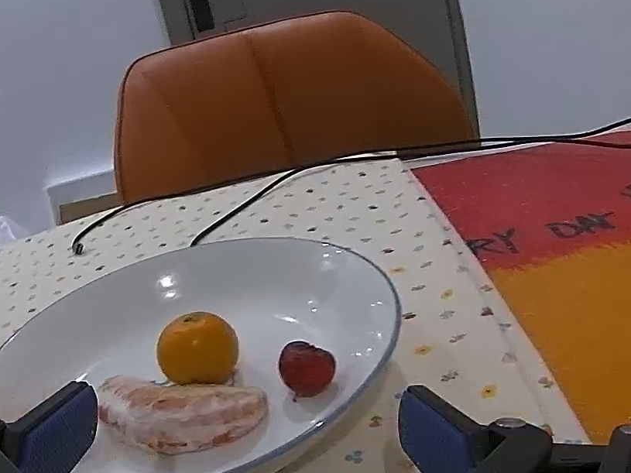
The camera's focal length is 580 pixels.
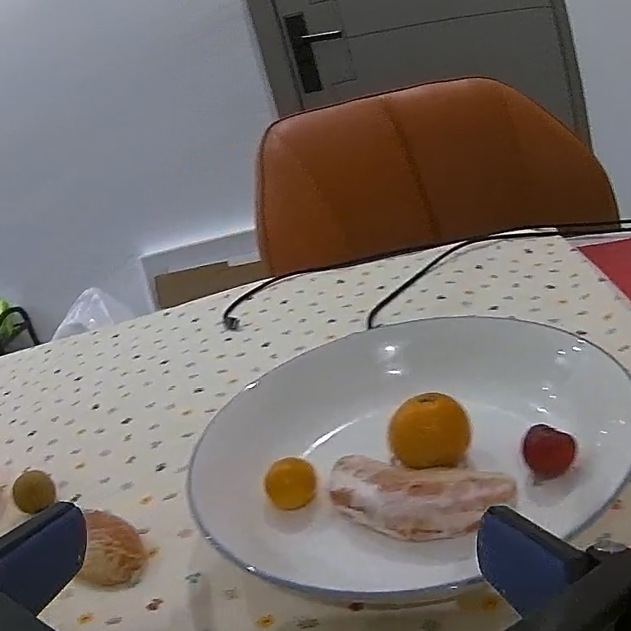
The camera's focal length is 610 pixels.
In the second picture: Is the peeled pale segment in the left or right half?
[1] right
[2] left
[1]
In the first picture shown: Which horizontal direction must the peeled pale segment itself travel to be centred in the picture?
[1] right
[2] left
[1]
